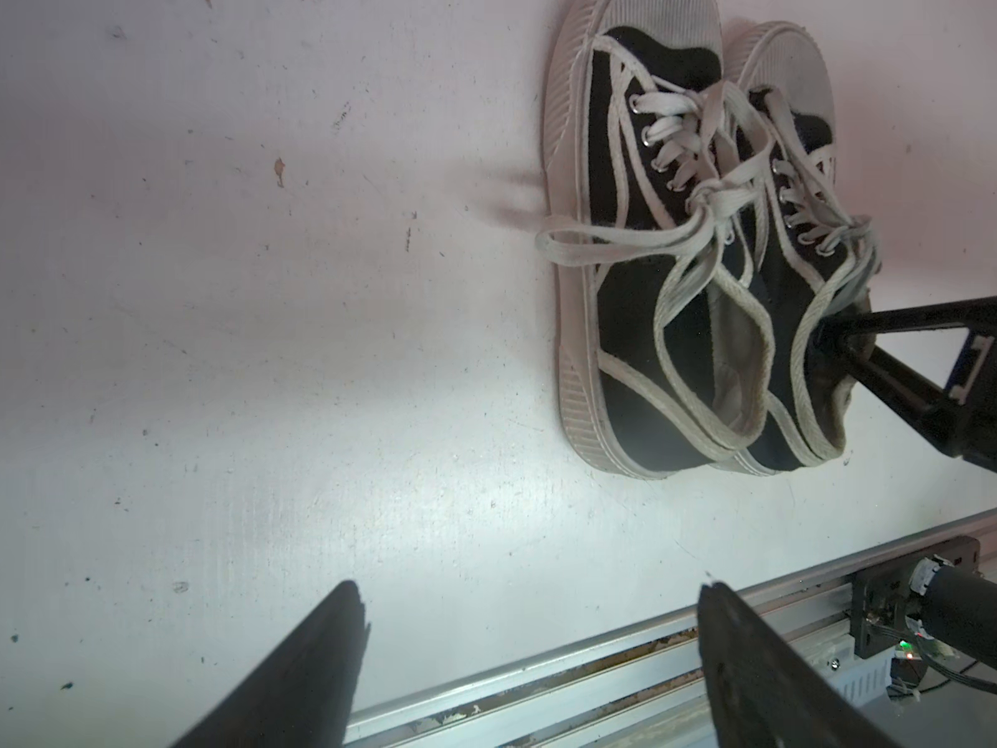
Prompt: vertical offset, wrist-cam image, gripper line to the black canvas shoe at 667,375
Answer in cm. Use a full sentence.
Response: To line the gripper up with the black canvas shoe at 667,375 in its own frame, it must move 0.7 cm up.

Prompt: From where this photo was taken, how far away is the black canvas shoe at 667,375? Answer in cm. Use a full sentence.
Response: In camera coordinates, the black canvas shoe at 667,375 has a depth of 17.3 cm.

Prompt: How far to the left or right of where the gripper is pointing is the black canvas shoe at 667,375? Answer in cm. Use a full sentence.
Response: I need to move sideways to line up with the black canvas shoe at 667,375, and the move is 5.9 cm right.

